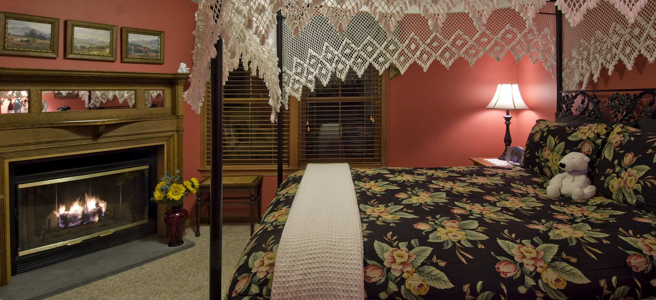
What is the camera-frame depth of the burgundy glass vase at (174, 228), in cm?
318.6
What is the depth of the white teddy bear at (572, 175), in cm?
183.0
